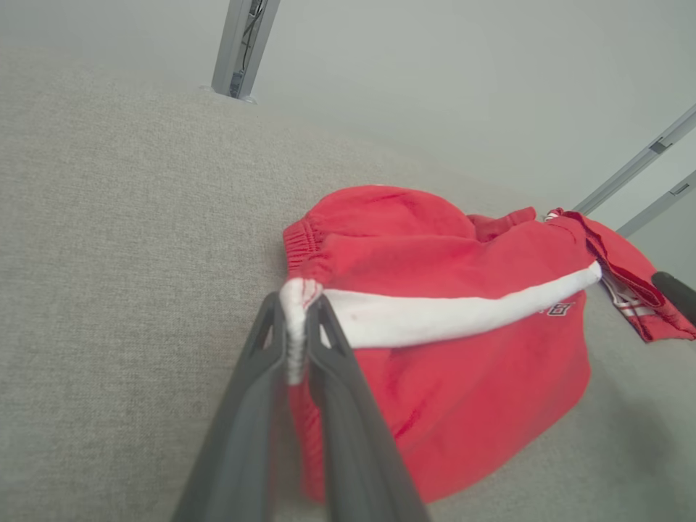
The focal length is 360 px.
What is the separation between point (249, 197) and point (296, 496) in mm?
179

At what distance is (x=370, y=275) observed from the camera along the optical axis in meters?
0.154

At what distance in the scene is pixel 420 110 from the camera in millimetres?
761

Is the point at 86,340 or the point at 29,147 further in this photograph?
the point at 29,147

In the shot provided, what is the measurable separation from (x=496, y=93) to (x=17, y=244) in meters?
0.848

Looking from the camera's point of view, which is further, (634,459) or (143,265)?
(634,459)

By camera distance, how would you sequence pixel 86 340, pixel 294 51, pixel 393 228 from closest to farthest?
pixel 86 340 < pixel 393 228 < pixel 294 51

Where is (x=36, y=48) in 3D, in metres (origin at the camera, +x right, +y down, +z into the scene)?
(-0.250, -0.174, 0.254)

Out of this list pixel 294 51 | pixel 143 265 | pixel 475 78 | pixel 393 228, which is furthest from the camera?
pixel 475 78

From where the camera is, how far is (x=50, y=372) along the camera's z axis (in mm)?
119

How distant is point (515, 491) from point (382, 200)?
0.182 meters

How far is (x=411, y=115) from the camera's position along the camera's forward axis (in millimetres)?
765

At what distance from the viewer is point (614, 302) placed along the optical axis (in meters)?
0.424

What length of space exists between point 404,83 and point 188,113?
535mm

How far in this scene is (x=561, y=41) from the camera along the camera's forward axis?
725mm

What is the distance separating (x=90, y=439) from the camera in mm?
113

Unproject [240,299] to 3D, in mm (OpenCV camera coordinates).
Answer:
(-56, 20, 181)

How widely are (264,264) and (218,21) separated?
53.0 centimetres

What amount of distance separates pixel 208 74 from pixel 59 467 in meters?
0.641

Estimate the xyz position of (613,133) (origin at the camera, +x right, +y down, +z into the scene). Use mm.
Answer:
(639, -309, 927)

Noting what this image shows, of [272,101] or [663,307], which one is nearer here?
[663,307]

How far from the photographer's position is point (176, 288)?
16.8cm

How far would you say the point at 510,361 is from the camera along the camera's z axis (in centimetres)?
19.6
